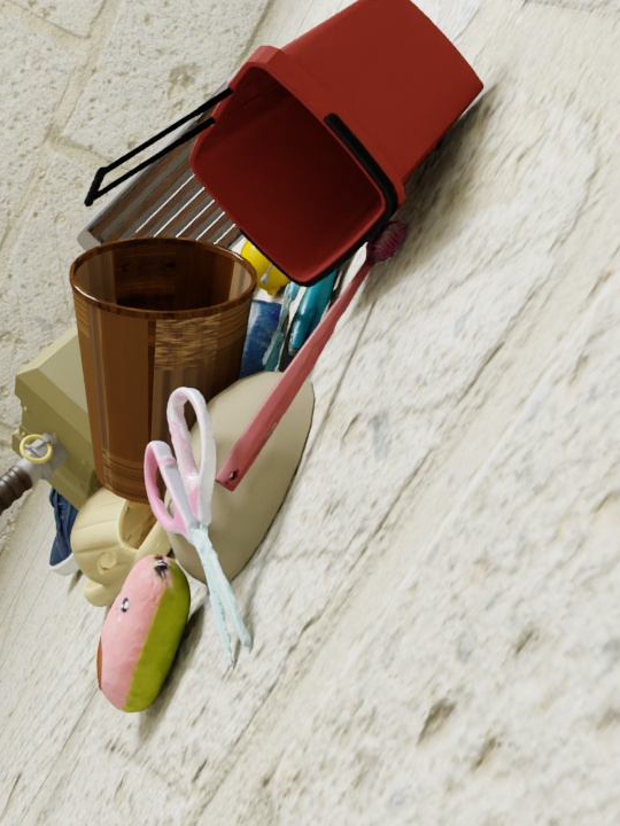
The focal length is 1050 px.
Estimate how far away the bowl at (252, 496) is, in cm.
69.7
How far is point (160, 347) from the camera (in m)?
0.718
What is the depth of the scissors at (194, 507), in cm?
60.9
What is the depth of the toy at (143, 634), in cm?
71.2
